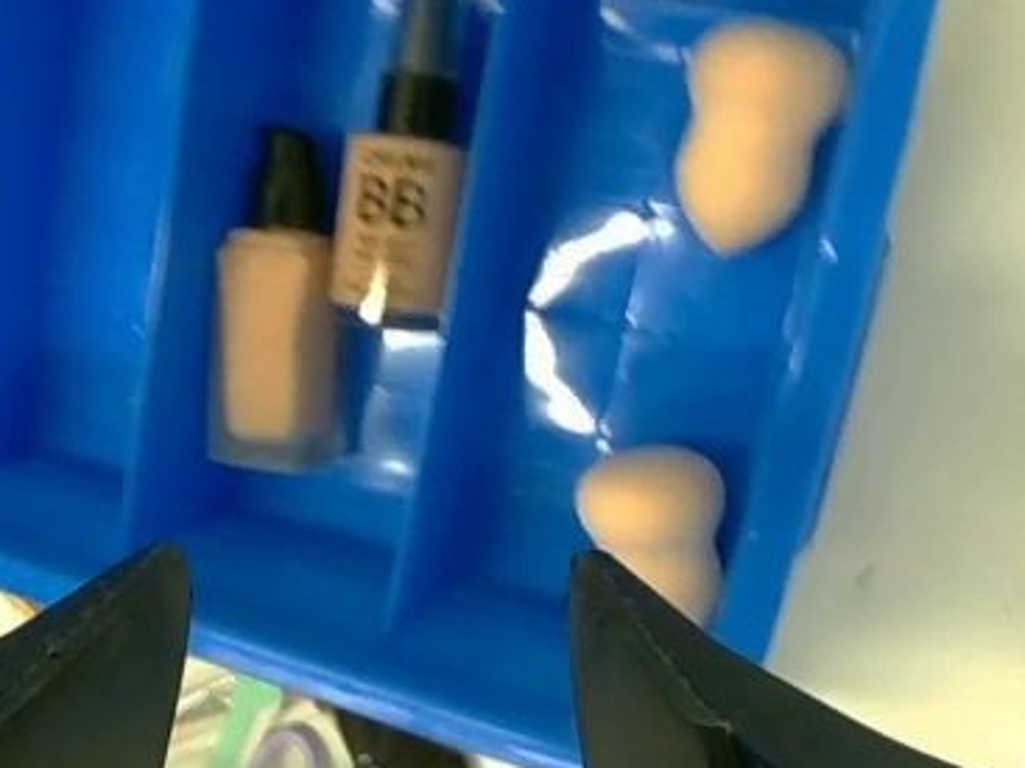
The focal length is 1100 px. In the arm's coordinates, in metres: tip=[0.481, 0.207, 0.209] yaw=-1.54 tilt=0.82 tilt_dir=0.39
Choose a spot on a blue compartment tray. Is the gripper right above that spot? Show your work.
Blue compartment tray: pixel (29, 191)
Going straight down, the gripper lands at: (620, 432)
Offset right in the image ≈ -0.192 m
Offset up in the image ≈ 0.073 m
Image right, in the arm's axes = (cos(yaw), sin(yaw)) = (cos(-1.54), sin(-1.54)) = (0.031, -1.000)
Image up, in the arm's axes = (-sin(yaw), cos(yaw)) = (1.000, 0.031)
Move = offset right × image right + offset up × image up = -0.192 × (0.031, -1.000) + 0.073 × (1.000, 0.031) = (0.067, 0.194) m
New position = tip + move = (0.481, 0.207) + (0.067, 0.194) = (0.548, 0.401) m
Distance to move = √(0.067² + 0.194²) = 0.205 m
Lined up (within 0.02 m)? 0.205 ≥ 0.02, so no
